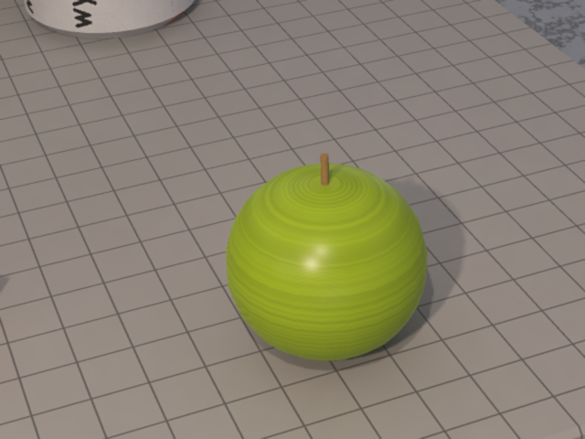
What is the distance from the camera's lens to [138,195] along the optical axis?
1.586 ft

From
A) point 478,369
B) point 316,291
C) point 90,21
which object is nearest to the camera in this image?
point 316,291

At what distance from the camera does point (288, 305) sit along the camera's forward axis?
0.367 m

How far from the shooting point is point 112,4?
58.3cm

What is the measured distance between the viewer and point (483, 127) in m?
0.519

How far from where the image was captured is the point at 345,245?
0.363 metres

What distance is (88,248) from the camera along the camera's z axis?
455 mm

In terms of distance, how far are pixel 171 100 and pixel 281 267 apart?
200 millimetres

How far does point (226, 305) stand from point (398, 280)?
7.8cm

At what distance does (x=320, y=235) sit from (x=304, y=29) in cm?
25.7

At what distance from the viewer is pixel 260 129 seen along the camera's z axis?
0.523 meters

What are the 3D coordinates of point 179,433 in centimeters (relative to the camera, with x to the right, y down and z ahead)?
(-3.4, 6.5, 37.4)

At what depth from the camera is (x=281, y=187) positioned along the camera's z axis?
0.379m

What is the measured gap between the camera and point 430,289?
42.9cm

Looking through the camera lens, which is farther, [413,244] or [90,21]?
[90,21]

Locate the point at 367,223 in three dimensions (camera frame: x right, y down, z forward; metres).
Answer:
(0.023, 0.001, 0.367)

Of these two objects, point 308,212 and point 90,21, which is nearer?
point 308,212

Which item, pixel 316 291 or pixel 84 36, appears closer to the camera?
pixel 316 291

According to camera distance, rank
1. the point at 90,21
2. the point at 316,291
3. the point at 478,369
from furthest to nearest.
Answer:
the point at 90,21 → the point at 478,369 → the point at 316,291

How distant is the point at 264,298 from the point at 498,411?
0.263 ft

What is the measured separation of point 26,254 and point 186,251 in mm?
59

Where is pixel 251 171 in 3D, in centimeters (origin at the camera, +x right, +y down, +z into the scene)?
(-1.6, -1.9, 49.5)

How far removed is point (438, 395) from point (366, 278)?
4.9 cm
